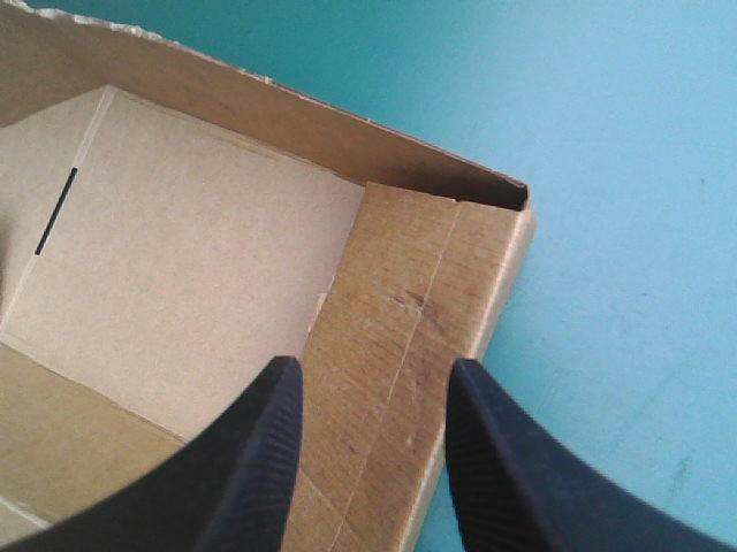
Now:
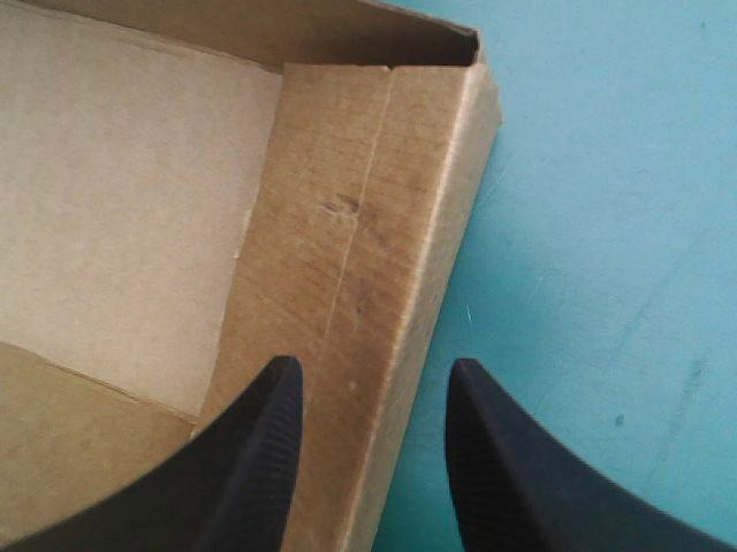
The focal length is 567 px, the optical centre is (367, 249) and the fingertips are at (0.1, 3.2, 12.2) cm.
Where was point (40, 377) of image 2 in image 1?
[112, 418]
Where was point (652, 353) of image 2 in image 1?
[646, 450]
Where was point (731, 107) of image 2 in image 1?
[721, 249]
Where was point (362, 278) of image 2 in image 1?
[422, 358]
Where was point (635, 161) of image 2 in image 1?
[639, 285]
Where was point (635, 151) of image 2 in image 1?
[639, 277]
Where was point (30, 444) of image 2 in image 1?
[110, 474]
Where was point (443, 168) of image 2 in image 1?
[495, 282]
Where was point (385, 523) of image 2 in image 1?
out of view
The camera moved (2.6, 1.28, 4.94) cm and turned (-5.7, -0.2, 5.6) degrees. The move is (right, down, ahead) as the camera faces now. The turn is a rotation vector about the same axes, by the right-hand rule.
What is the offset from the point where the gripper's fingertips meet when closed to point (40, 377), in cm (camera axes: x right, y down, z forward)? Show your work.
Match in image 1: (112, 418)
Lens distortion: small
Without the rotation = (112, 418) rotated by (5.7, 0.2, -5.6) degrees = (135, 381)
Shift in x = 135 − 40 = 95 px
Pixels from centre = 135 − 367 = -232 px
Depth = (focal length × move right − pixels from centre × move ahead) / shift = (567 × 2.6 − (-232) × 4.94) / 95 = (1474.2 − (-1146.08)) / 95 = 2620.28 / 95 = 27.6 cm
Right of the camera ≈ -15.7 cm
Down from the camera ≈ 6.2 cm
From the fingertips = (right, down, depth) − fingertips = (-15.7, 6.2, 27.6) − (0.1, 3.2, 12.2) = (-15.8, 3.0, 15.4) cm
Would the fingertips close on that exact spot? no
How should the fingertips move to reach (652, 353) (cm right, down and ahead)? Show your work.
Match in image 1: (646, 450)
Lens distortion: small
Without the rotation = (646, 450) rotated by (5.7, 0.2, -5.6) degrees = (656, 362)
Shift in y = 362 − 353 = 9 px, too small to triangulate
Depth ≈ 23.9 cm
Right of the camera = (x − centre x) × depth / focal length = (652 − 367) × 23.9 / 567 = 12.0 cm
Down from the camera = (y − centre y) × depth / focal length = (353 − 249) × 23.9 / 567 = 4.4 cm
From the fingertips = (right, down, depth) − fingertips = (12.0, 4.4, 23.9) − (0.1, 3.2, 12.2) = (11.9, 1.2, 11.7) cm
Would the fingertips close on that exact spot? no
